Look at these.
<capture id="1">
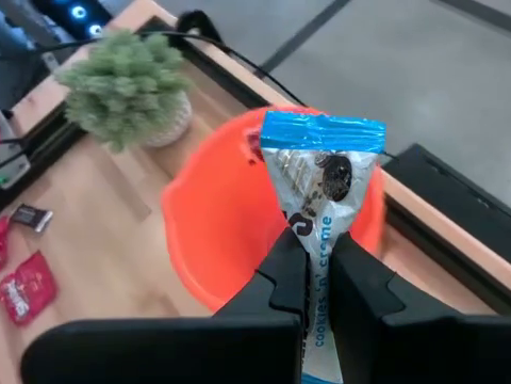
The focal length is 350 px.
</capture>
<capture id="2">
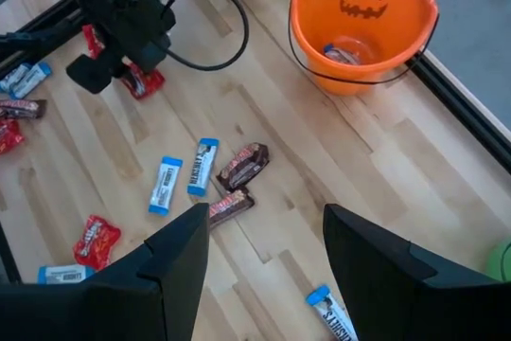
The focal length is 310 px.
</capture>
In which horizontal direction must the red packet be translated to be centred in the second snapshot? right
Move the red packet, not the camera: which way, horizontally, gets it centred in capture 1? right
